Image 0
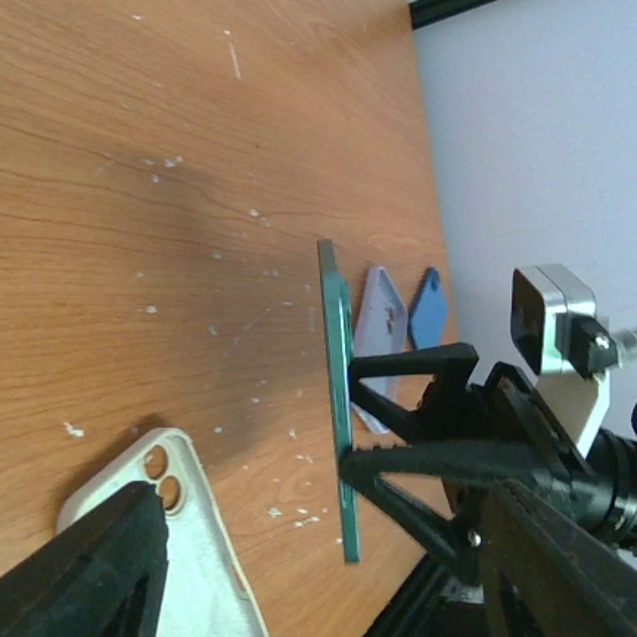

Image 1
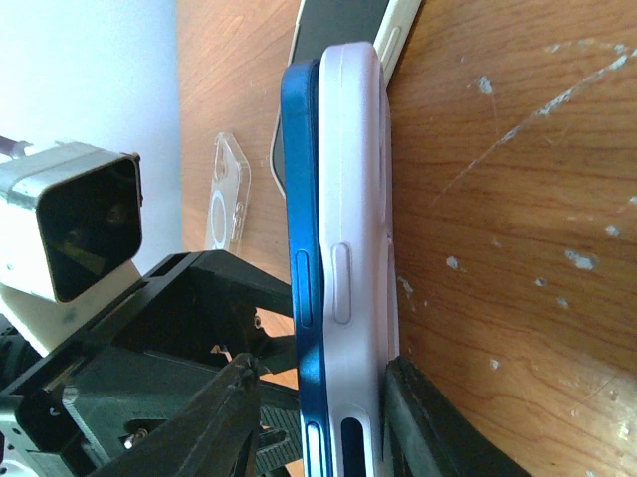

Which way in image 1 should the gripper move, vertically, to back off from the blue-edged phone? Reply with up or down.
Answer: Down
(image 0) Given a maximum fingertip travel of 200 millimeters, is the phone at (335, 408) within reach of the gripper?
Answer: Yes
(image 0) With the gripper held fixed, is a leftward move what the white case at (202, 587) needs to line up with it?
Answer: No
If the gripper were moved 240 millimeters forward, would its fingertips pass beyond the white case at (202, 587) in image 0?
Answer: Yes
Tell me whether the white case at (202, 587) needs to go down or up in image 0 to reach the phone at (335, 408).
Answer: Up
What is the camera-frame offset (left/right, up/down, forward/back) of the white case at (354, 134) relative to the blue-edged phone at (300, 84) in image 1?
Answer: Right by 12 millimeters, down by 12 millimeters, back by 4 millimeters
